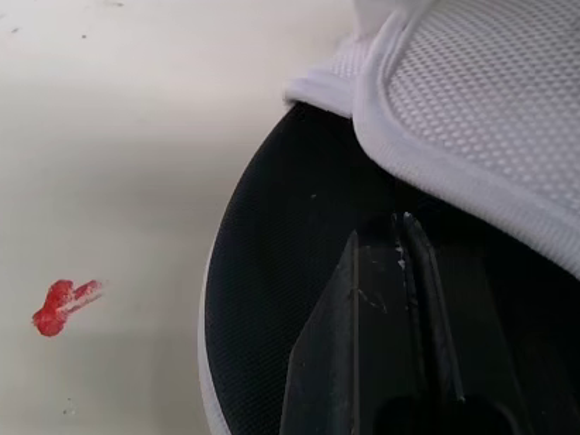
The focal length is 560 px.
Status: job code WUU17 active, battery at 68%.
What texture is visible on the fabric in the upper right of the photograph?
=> A dimpled, mesh-like texture
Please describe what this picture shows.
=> The picture shows dark gripper jaws over a black, rounded, fabric-like item, with white mesh fabric at the upper right and a pale surface bearing a red mark on the left.
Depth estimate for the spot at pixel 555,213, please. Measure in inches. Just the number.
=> 2.8
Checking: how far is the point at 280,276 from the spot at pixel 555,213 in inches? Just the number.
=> 1.8
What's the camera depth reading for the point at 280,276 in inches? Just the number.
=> 3.8
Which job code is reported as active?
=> WUU17
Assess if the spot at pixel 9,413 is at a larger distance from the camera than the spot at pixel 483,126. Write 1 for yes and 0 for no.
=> 1
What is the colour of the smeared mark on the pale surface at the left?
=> The smeared mark is red.
